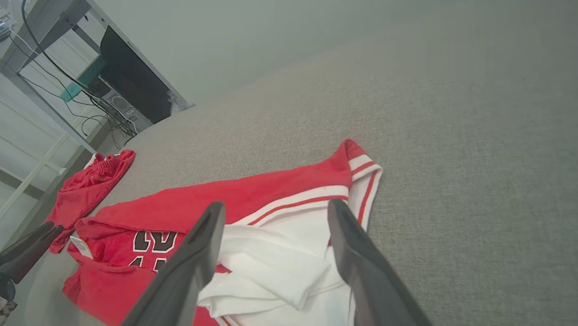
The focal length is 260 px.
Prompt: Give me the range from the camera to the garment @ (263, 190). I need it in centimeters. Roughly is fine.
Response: Depth: 25 cm.

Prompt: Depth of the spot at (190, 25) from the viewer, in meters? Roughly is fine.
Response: Somewhere near 0.70 m.

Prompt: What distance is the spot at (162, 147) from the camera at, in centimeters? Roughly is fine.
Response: 47 cm or so.

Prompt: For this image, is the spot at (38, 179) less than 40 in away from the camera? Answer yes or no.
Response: No

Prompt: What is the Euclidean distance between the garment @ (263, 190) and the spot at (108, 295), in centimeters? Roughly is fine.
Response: It's about 23 cm.

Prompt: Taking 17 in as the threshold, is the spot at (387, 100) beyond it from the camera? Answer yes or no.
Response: No

